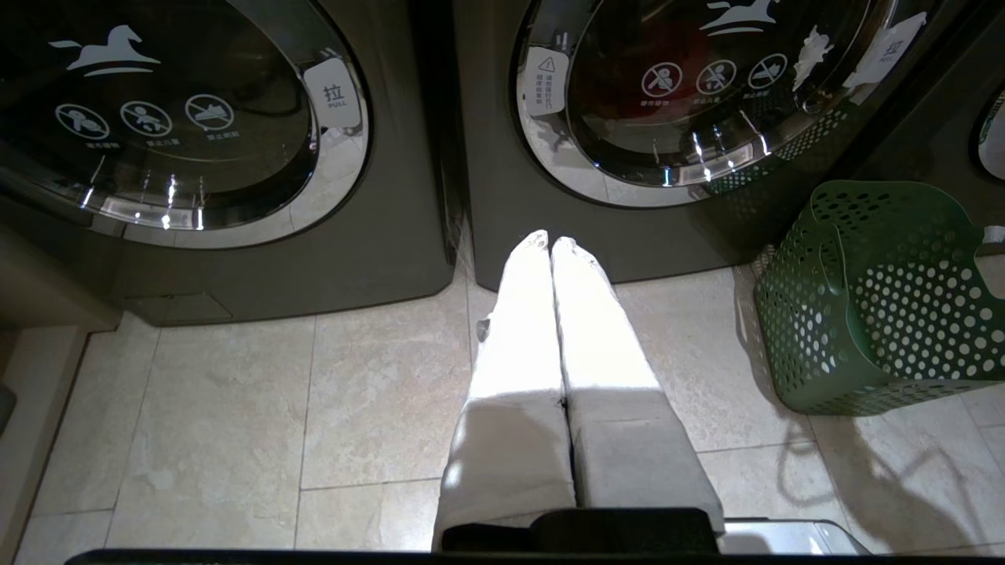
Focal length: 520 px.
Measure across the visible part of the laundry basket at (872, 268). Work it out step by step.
Real size ≈ 39.8 cm
Edges: (853, 181), (902, 406)
Size in pixels = √((902 - 853)² + (406 - 181)²) = 230 px
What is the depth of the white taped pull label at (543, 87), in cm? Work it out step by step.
Real size ≈ 8.7 cm
Edges: (541, 115), (547, 50)
Size in pixels = √((547 - 541)² + (115 - 50)²) = 65 px
Depth = focal length · real size / size in pixels = 520 · 8.7 / 65 = 69.6 cm
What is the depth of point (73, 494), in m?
0.963
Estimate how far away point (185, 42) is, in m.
0.572
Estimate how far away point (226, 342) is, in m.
1.109
